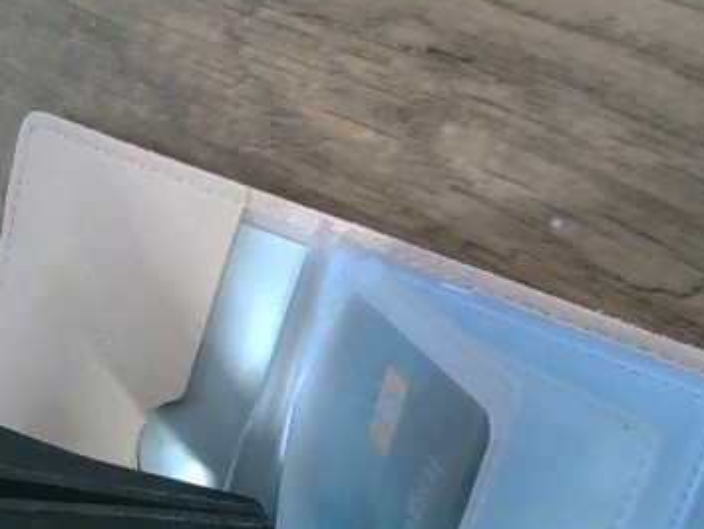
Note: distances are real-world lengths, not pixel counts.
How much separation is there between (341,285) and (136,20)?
70 millimetres

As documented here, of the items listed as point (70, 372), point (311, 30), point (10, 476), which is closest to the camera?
point (10, 476)

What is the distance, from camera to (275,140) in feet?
0.471

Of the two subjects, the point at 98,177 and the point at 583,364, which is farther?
the point at 98,177

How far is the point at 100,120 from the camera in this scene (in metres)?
0.159

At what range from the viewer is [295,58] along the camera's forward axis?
14.2 centimetres

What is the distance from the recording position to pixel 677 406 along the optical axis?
0.385 ft

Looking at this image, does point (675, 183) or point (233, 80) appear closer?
point (675, 183)

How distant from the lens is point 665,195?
11.9cm

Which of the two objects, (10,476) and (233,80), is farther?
(233,80)

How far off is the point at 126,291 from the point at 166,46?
49 millimetres

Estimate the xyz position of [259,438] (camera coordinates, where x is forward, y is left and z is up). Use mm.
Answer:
(142, 17, -33)

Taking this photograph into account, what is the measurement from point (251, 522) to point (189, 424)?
2.9cm

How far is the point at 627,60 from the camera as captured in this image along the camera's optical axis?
0.121 m

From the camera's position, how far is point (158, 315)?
153mm

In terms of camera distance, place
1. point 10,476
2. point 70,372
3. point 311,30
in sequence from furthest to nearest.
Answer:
point 70,372 > point 311,30 > point 10,476

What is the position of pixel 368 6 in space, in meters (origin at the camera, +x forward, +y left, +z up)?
(0.137, -0.003, 0.044)

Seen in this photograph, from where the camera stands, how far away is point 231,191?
0.147m

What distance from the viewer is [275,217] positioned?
0.143 meters

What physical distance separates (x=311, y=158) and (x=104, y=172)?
0.154 feet

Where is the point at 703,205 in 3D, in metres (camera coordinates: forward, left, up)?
(0.117, -0.051, 0.008)

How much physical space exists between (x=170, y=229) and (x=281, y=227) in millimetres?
25

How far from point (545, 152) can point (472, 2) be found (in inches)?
1.08
